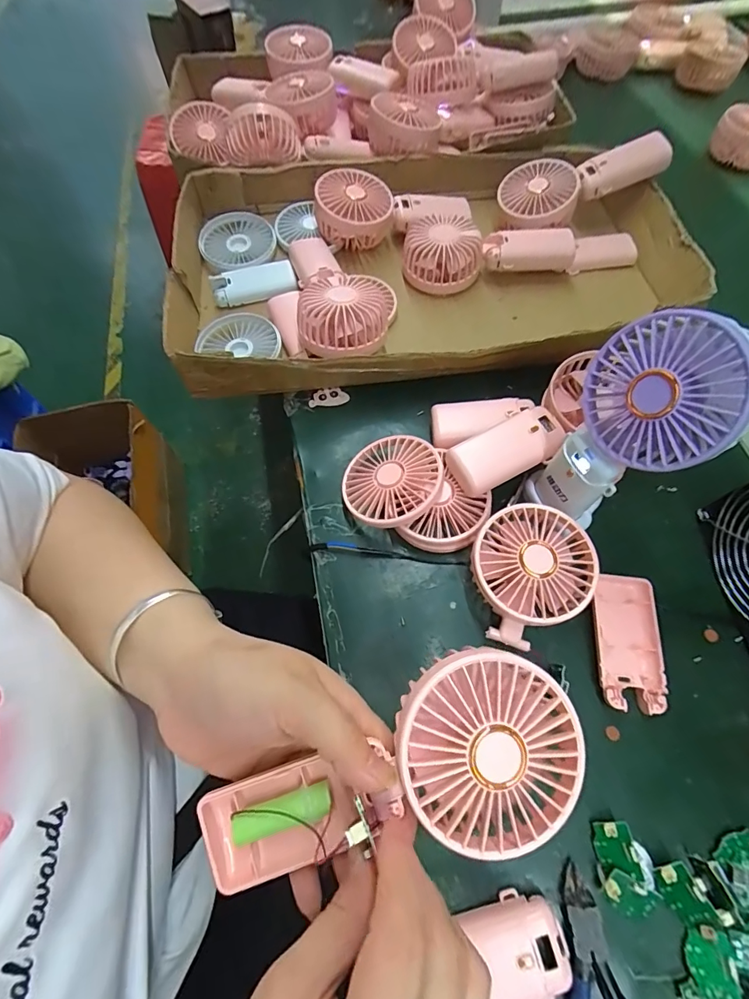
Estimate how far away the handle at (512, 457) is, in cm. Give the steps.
Edge pixels: (455, 478), (558, 421)
Physical size ≈ 9.7 cm
Size in pixels = √((558 − 455)² + (478 − 421)²) = 118 px
Focal length ≈ 430 px
Distance = focal length × physical size ÷ size in pixels = 430 × 9.7 ÷ 118 = 35.3 cm
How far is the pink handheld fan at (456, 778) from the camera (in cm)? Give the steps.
Edge pixels: (197, 805), (585, 756)
Physical size ≈ 19.4 cm
Size in pixels = √((585 − 197)² + (805 − 756)²) = 391 px
Distance = focal length × physical size ÷ size in pixels = 430 × 19.4 ÷ 391 = 21.3 cm
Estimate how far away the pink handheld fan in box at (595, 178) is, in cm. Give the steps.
Edge pixels: (497, 203), (671, 161)
Physical size ≈ 20.7 cm
Size in pixels = √((671 − 497)² + (203 − 161)²) = 179 px
Distance = focal length × physical size ÷ size in pixels = 430 × 20.7 ÷ 179 = 49.7 cm
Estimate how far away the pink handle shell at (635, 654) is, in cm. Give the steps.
Edge pixels: (631, 576), (645, 715)
Physical size ≈ 10.4 cm
Size in pixels = √((645 − 631)² + (715 − 576)²) = 140 px
Distance = focal length × physical size ÷ size in pixels = 430 × 10.4 ÷ 140 = 31.9 cm
